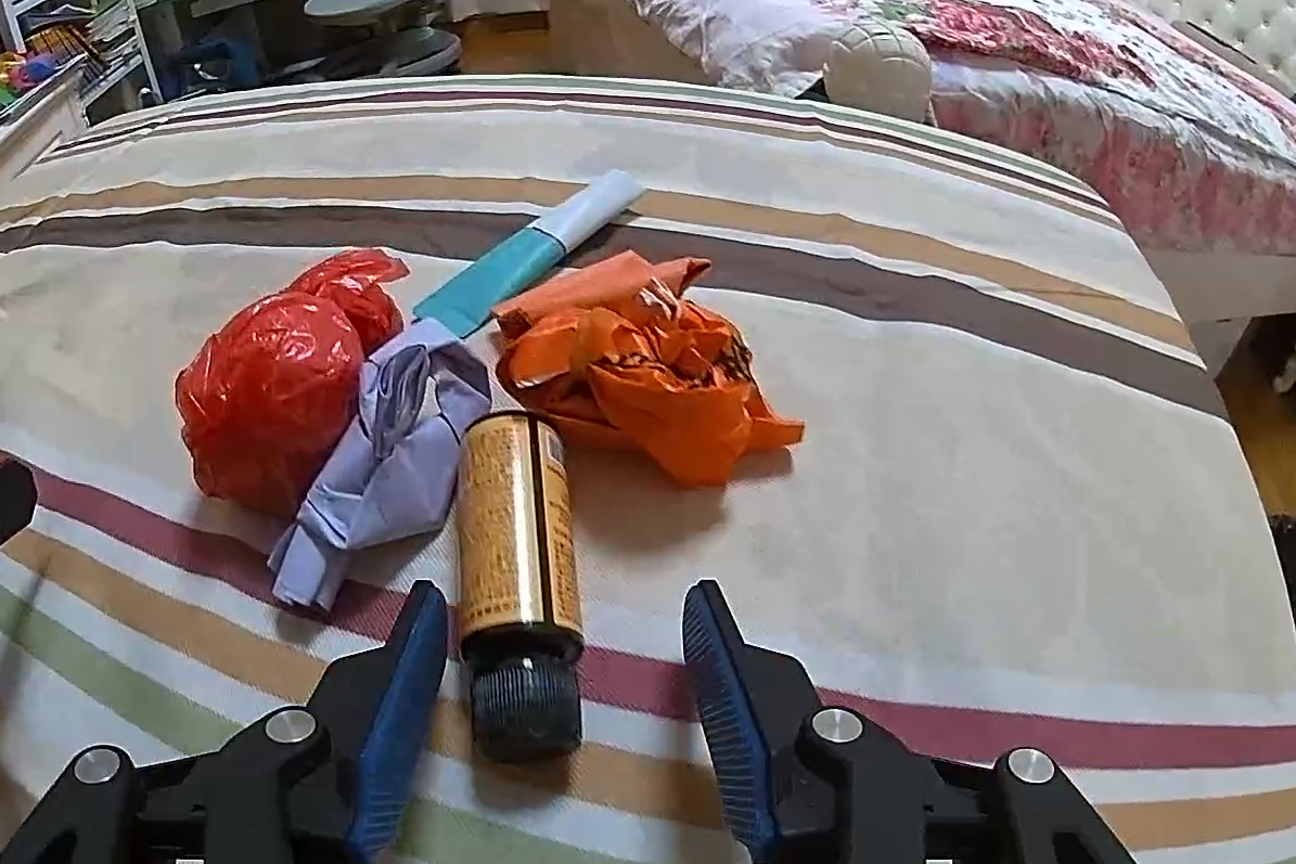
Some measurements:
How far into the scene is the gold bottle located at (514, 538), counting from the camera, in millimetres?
About 125 mm

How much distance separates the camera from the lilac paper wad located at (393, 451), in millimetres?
About 140 mm

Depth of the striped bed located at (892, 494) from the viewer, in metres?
About 0.153 m

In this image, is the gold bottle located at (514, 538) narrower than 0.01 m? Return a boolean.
False

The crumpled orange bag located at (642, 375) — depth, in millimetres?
About 138 mm

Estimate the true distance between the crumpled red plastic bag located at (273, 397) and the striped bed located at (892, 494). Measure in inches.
About 5.8 in

